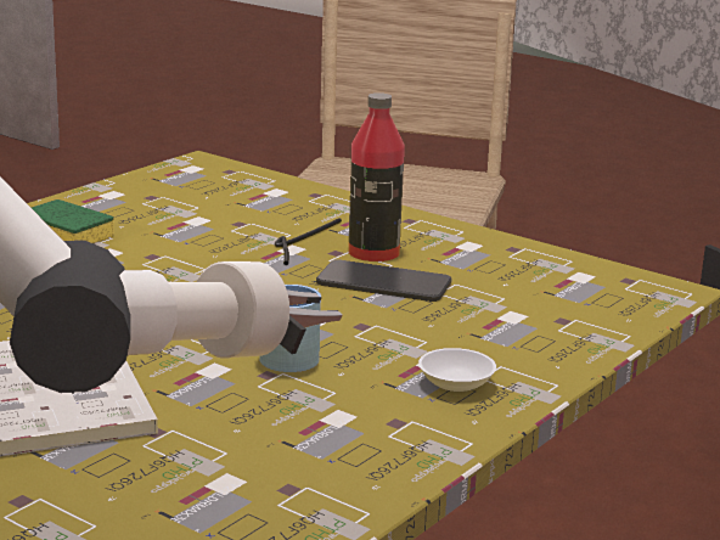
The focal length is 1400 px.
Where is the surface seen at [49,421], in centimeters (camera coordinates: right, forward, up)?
(-29.9, 134.8, -14.6)

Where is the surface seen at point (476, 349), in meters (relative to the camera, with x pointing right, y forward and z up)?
(0.130, 1.574, -0.089)

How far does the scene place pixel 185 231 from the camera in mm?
1900

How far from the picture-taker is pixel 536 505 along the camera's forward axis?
269.4 centimetres

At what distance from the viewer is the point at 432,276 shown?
1.754 metres

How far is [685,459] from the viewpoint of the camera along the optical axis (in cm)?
288.5

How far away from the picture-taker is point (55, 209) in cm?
188.0

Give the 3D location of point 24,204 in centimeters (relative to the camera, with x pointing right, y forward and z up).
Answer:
(-23.9, 99.7, 4.6)

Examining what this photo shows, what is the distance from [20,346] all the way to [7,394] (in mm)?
483

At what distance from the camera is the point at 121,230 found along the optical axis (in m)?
1.896

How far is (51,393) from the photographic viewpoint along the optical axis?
140.3 centimetres

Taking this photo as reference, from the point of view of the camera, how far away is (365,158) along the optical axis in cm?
177.2

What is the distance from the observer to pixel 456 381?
56.92 inches
